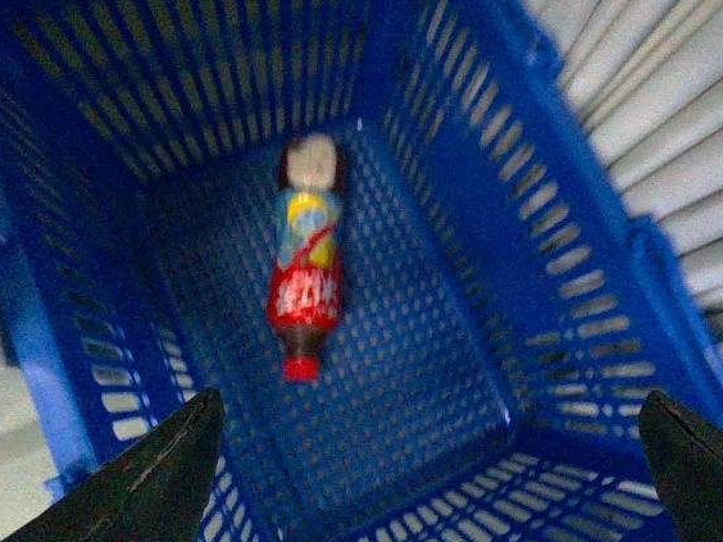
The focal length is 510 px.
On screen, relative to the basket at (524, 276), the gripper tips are lower.
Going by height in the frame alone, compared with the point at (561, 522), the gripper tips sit higher.
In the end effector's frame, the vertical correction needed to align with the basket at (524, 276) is 11.4 centimeters down.
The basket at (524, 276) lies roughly 31.0 centimeters from the fingertips.
